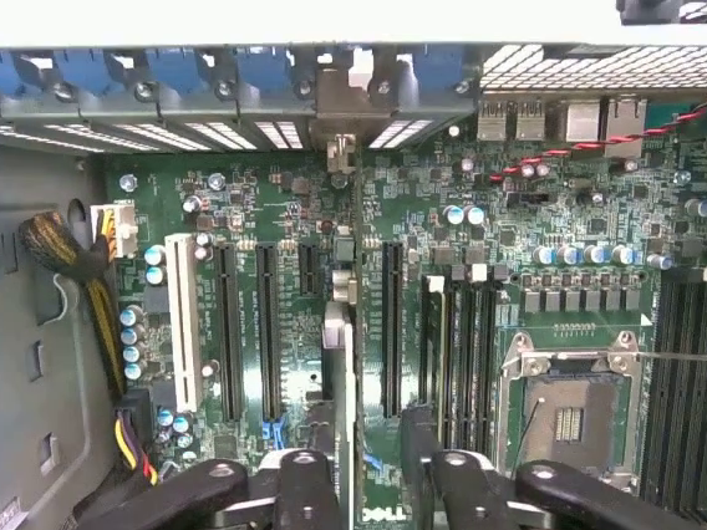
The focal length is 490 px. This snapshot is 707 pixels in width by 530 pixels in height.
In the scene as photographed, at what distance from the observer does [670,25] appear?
0.295ft

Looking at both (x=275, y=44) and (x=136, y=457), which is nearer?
(x=275, y=44)

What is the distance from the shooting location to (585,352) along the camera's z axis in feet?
0.837

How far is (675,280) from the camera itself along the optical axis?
25.3 centimetres

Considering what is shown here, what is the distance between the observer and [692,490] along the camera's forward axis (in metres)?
0.270

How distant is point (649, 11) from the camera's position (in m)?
0.089

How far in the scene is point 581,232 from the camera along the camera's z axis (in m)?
0.249

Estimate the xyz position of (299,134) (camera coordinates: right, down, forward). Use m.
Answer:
(-0.019, -0.046, 0.173)

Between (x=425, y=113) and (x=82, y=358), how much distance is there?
186 mm

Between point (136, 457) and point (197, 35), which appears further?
point (136, 457)

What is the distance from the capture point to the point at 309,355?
0.816 ft

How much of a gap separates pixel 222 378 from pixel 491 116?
0.590 ft

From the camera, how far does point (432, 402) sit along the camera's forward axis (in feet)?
0.831

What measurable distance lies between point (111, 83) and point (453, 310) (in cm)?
18.1

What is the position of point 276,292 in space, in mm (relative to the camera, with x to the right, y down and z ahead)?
(-38, 14, 243)

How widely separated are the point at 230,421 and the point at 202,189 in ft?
0.388

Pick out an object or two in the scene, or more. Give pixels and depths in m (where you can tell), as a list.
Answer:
- blue slot clips (182, 67): 0.113 m
- empty CPU socket (566, 409): 0.260 m
- gpu (340, 372)

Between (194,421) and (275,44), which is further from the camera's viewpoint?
(194,421)
